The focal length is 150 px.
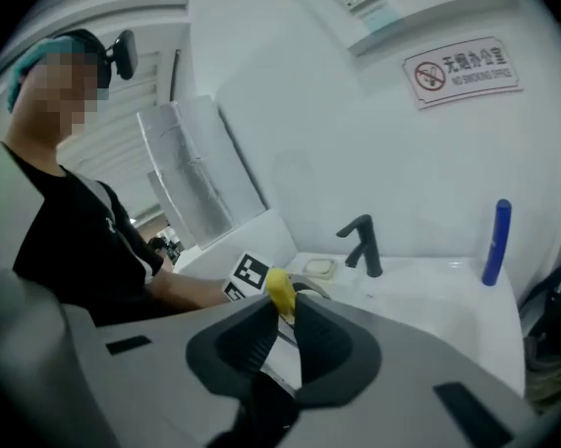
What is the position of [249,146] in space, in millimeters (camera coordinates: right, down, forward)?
(-145, -346, 621)

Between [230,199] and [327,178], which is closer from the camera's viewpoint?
[327,178]

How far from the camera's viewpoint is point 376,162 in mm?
311

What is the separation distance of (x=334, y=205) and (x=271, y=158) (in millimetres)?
307

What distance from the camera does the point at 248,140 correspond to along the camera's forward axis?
0.604 m

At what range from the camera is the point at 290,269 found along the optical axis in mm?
648

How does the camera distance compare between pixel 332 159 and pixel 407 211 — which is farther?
pixel 332 159

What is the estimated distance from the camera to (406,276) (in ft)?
0.965

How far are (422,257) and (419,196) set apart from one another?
0.176 metres

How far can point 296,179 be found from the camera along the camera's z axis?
1.733ft

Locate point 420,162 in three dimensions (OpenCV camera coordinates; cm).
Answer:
(30.8, -14.0, 23.6)

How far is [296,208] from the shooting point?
60.3 centimetres

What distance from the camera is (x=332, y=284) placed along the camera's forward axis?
0.420m

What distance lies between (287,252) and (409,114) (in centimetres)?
66.4

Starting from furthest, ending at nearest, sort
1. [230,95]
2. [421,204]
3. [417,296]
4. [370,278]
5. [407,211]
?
[230,95], [370,278], [407,211], [421,204], [417,296]

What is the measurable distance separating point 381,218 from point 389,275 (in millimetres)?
161

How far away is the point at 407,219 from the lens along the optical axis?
1.024ft

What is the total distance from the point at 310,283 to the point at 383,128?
0.389m

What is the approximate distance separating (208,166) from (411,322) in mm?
831

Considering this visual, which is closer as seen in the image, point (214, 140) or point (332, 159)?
point (332, 159)

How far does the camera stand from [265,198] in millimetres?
721

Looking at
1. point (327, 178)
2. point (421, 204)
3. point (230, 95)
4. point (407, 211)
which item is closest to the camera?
point (421, 204)

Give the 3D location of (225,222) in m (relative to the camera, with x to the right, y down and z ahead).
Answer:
(-0.237, -0.007, 0.622)
